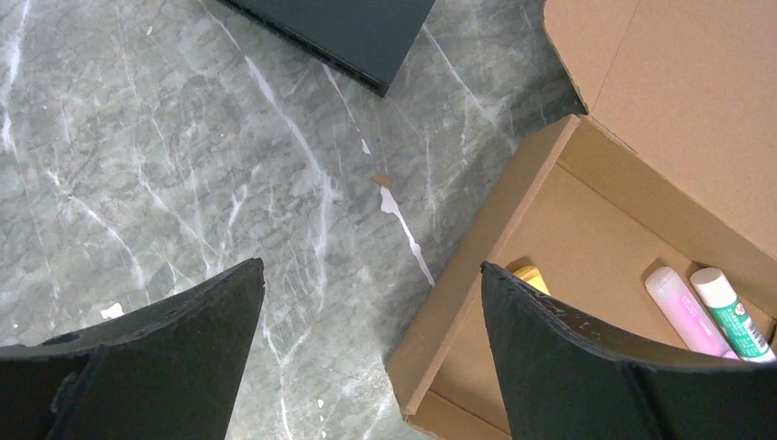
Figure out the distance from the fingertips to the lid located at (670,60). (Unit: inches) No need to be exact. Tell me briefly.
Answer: About 9 in from the lid located at (670,60).
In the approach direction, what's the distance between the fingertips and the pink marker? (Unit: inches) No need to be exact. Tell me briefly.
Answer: That'd be 2 in.
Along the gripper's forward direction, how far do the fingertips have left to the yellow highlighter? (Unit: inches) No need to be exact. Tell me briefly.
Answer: 2 in from the fingertips.
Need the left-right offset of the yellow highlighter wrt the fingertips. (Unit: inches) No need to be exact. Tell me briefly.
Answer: Approximately 4 in right.
